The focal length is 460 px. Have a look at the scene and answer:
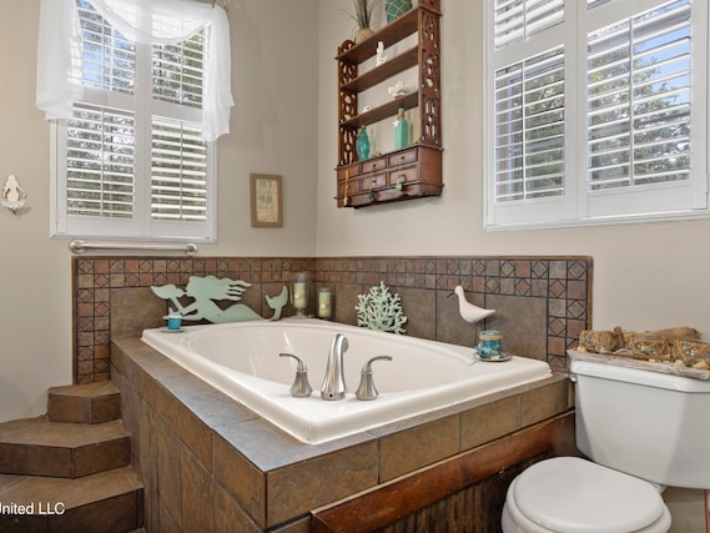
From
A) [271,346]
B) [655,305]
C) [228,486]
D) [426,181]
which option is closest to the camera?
[228,486]

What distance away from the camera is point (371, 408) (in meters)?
1.27

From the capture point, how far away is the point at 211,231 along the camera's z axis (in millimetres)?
3057

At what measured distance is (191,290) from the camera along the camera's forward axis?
9.55ft

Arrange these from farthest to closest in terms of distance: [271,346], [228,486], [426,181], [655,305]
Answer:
[271,346]
[426,181]
[655,305]
[228,486]

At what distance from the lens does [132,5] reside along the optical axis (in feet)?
8.90

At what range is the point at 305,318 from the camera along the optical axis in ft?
10.7

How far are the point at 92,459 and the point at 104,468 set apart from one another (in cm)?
7

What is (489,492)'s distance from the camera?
145cm

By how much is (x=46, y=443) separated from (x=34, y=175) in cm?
140

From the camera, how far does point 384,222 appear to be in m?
2.86

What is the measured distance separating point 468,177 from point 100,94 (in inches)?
84.6

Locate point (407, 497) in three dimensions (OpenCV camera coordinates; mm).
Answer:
(138, 607, 1208)

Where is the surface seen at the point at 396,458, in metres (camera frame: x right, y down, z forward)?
(0.11, 0.51, 1.21)

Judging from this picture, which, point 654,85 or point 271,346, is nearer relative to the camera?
point 654,85

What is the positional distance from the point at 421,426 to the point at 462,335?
44.3 inches

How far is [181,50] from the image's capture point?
2953 mm

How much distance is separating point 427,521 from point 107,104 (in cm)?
273

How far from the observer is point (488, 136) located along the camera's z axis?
2210 millimetres

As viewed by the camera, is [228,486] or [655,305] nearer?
[228,486]

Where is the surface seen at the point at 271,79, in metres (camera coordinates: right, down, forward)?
(-0.60, -1.35, 3.31)

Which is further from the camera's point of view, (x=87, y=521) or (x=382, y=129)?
(x=382, y=129)

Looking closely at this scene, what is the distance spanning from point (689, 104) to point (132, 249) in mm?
2802
